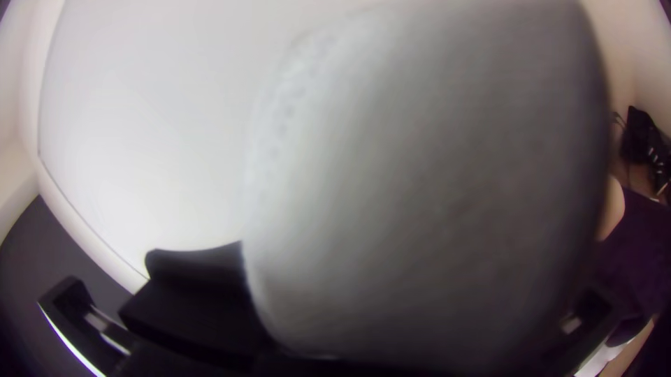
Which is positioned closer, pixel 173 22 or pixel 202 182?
pixel 173 22

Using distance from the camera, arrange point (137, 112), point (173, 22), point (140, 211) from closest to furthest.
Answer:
point (173, 22), point (137, 112), point (140, 211)

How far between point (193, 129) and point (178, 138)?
0.053m

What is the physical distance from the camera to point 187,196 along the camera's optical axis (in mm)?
547

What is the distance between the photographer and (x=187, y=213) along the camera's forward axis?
0.575m

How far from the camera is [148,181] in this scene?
524 millimetres

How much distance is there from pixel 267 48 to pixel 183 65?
188mm

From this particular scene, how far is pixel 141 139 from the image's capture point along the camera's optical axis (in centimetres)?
46.5

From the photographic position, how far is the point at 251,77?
422 mm

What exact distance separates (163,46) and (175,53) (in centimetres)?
3.9

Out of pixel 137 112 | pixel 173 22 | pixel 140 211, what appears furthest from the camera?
pixel 140 211

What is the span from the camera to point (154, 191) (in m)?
0.540

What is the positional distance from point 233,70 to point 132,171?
45.1cm

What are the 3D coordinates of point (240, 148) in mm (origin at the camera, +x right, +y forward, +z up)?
(-207, 489, 25)

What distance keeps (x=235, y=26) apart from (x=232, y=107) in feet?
0.543

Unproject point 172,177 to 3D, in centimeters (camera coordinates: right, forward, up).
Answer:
(-42.3, 51.8, -4.6)

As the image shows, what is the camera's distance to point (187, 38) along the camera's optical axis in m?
0.370

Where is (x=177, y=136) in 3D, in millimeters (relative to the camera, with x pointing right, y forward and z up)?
(-366, 466, 54)

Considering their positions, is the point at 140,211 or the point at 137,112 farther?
the point at 140,211

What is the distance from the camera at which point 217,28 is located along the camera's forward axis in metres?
0.371

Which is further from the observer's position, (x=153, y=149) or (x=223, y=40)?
(x=153, y=149)

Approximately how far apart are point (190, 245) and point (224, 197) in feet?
0.933

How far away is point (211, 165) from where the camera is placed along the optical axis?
50.6cm
